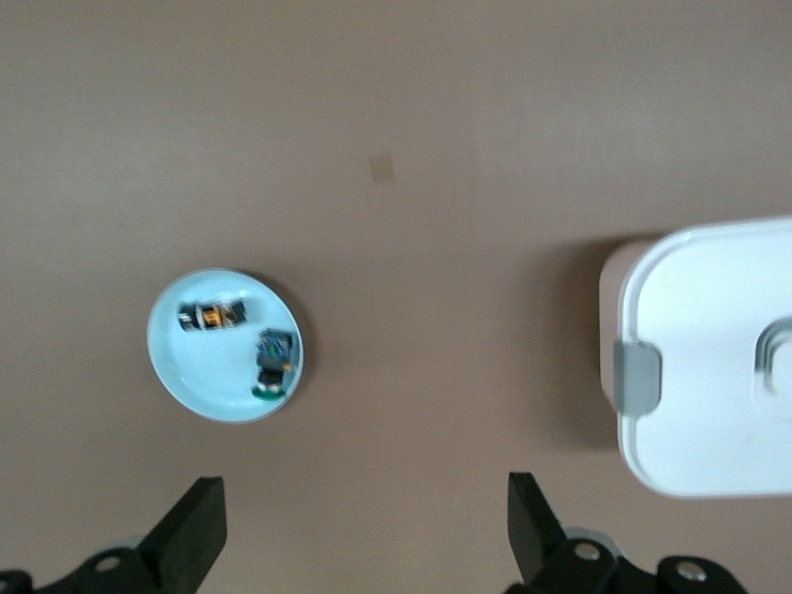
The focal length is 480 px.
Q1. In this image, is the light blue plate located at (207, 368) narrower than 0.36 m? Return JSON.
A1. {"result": true}

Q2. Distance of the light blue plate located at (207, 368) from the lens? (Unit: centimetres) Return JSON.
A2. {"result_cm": 58.7}

